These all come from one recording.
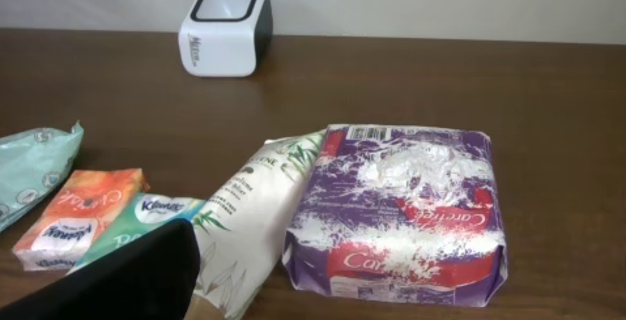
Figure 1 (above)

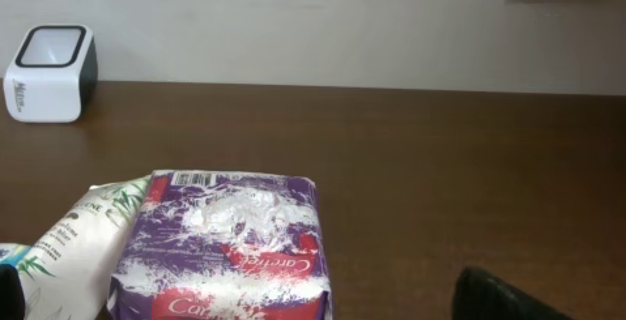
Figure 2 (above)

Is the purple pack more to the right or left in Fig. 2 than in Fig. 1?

left

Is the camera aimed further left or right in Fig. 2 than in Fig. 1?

right

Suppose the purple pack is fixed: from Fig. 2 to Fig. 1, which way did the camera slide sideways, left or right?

left

